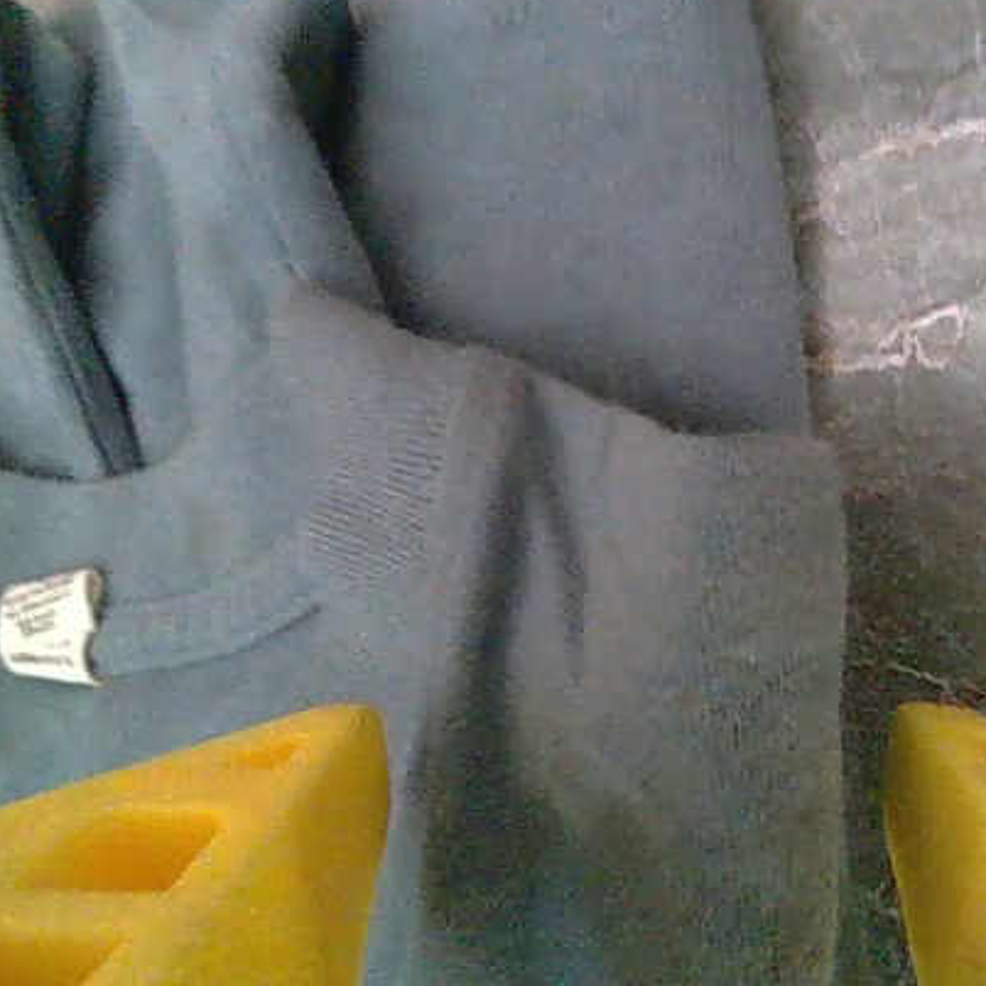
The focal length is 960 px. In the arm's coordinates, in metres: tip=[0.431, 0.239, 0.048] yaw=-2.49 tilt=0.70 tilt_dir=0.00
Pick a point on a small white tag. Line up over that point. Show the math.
Small white tag: at (47, 616)
Where the gripper would land: (636, 749)
Offset right in the picture ≈ -0.113 m
Offset up in the picture ≈ -0.005 m, after correcting for the viewing angle (in raw pixels, the point is above the landing spot)
Picture right, in the arm's axes = (cos(yaw), sin(yaw)) = (cos(-2.49), sin(-2.49)) = (-0.795, -0.606)
Picture up, in the arm's axes = (-sin(yaw), cos(yaw)) = (0.606, -0.795)
Move = offset right · picture right + offset up · picture up = -0.113 · (-0.795, -0.606) + (-0.005) · (0.606, -0.795) = (0.087, 0.072) m
Target = tip + move = (0.431, 0.239) + (0.087, 0.072) = (0.518, 0.311) m
Distance to move = √(0.087² + 0.072²) = 0.113 m
Already lined up (within 0.02 m)? 0.113 ≥ 0.02, so no
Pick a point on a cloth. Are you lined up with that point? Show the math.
Cloth: at (324, 288)
Where the gripper would land: (636, 749)
Offset right in the picture ≈ -0.048 m
Offset up in the picture ≈ 0.046 m
Picture right, in the arm's axes = (cos(yaw), sin(yaw)) = (cos(-2.49), sin(-2.49)) = (-0.795, -0.606)
Picture up, in the arm's axes = (-sin(yaw), cos(yaw)) = (0.606, -0.795)
Move = offset right · picture right + offset up · picture up = -0.048 · (-0.795, -0.606) + 0.046 · (0.606, -0.795) = (0.066, -0.007) m
Target = tip + move = (0.431, 0.239) + (0.066, -0.007) = (0.497, 0.232) m
Distance to move = √(0.066² + (-0.007)²) = 0.066 m
Lined up (within 0.02 m)? 0.066 ≥ 0.02, so no
